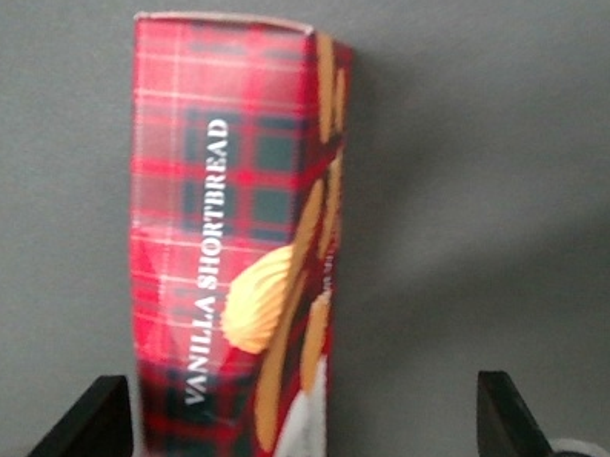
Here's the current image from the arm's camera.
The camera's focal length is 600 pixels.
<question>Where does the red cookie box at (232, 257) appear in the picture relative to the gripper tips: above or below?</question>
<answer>Above</answer>
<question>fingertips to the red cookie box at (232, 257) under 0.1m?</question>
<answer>Yes</answer>
